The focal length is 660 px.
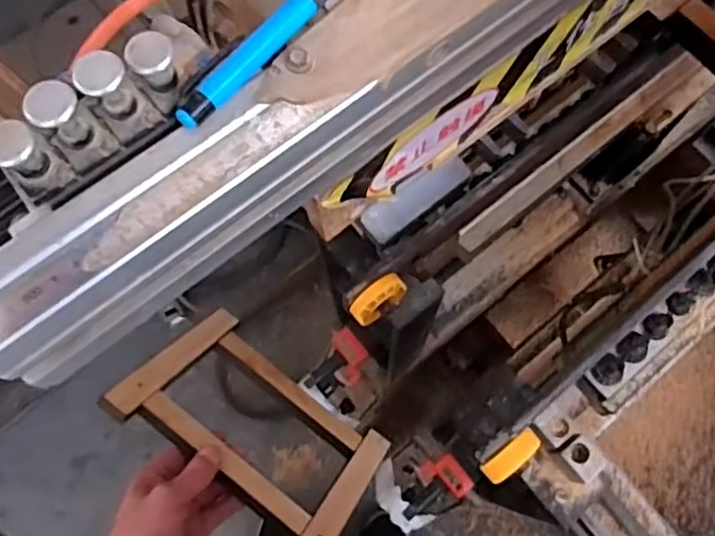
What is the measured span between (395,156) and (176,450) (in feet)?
1.151

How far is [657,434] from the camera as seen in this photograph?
148.2 centimetres

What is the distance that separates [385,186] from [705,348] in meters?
1.393

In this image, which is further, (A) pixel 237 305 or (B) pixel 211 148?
(A) pixel 237 305

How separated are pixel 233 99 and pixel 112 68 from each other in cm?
5.0

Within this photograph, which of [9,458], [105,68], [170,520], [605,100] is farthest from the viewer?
[9,458]

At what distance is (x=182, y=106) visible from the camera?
27.3 centimetres

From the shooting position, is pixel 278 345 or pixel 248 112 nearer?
pixel 248 112

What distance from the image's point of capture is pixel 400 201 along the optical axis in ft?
1.804

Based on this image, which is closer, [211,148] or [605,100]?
[211,148]

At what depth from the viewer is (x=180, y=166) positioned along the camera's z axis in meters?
0.281

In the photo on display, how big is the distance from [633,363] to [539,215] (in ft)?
1.451

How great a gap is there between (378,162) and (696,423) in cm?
142.4

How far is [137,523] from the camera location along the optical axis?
53.2 cm

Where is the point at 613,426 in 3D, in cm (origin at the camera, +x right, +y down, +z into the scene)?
(55.8, 34.5, 143.9)

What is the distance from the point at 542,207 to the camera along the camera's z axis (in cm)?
103.0

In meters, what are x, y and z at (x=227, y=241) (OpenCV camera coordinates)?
(-0.065, -0.013, 0.335)

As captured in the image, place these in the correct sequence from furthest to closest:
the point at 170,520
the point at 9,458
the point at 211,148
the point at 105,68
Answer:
the point at 9,458
the point at 170,520
the point at 211,148
the point at 105,68

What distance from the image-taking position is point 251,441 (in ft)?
4.903

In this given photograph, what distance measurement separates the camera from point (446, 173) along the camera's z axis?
54.8 cm

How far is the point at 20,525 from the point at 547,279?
1307mm

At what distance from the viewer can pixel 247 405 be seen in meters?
1.521

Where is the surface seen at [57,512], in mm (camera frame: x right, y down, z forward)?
(-660, 537, 1532)
